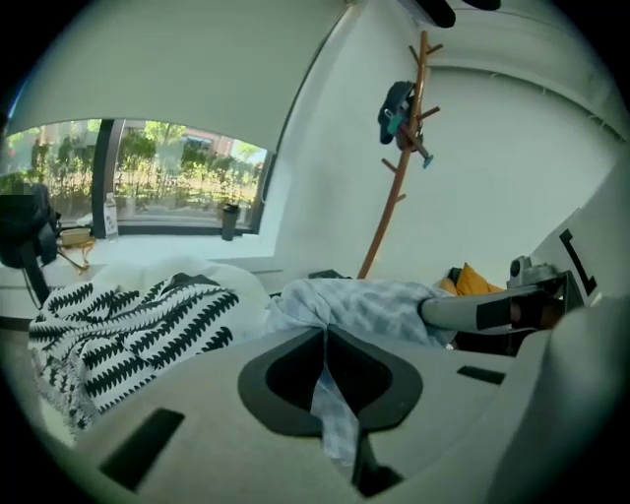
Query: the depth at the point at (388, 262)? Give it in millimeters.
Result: 1297
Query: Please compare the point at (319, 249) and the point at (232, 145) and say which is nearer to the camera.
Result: point at (232, 145)
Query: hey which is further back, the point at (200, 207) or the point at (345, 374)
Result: point at (200, 207)
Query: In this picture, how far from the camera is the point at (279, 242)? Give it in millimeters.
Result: 772
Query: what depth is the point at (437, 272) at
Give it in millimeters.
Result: 1006
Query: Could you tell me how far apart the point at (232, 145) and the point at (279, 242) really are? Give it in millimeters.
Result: 617
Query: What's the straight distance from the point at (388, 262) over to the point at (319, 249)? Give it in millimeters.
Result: 712
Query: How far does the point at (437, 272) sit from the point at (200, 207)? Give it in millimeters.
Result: 1713
